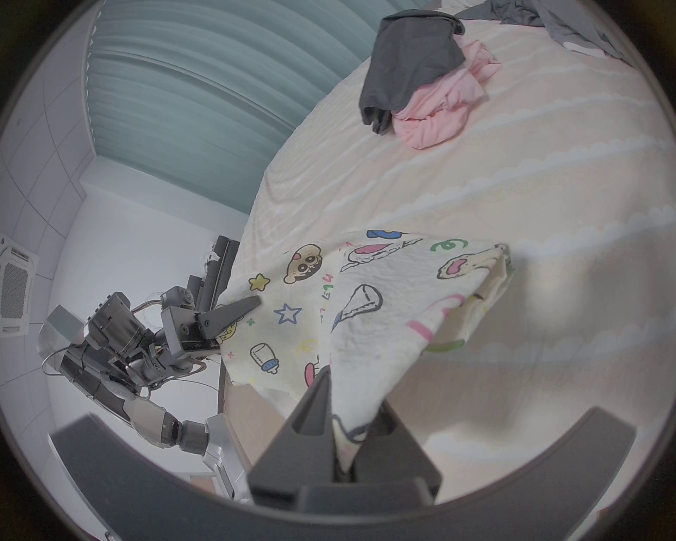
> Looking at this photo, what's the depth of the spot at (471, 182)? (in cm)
about 14.7 centimetres
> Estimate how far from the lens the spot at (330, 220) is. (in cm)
about 32.6 centimetres
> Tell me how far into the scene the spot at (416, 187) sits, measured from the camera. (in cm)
about 20.0 centimetres
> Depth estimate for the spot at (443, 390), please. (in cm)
about 12.2 centimetres
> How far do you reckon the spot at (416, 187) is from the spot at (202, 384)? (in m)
about 3.092 metres
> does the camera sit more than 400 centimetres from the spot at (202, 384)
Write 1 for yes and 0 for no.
0
